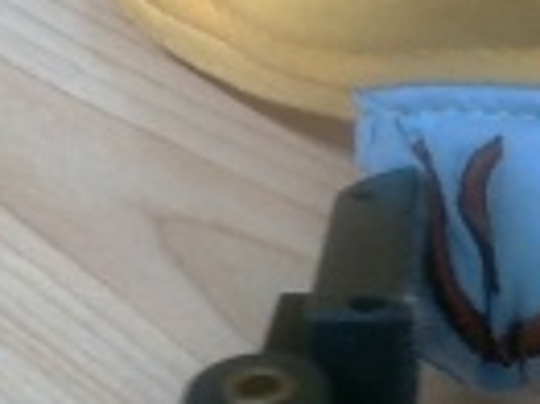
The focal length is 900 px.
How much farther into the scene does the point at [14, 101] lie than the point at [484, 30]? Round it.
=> The point at [14, 101] sits 5 centimeters further back.
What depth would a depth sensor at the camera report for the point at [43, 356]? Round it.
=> Approximately 13 centimeters.
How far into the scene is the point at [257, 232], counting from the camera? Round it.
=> Depth: 14 centimeters.
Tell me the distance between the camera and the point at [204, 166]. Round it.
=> Maybe 14 centimeters.
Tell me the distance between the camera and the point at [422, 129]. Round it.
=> Roughly 10 centimeters from the viewpoint.
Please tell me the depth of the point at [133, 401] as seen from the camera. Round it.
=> Its depth is about 13 centimeters.
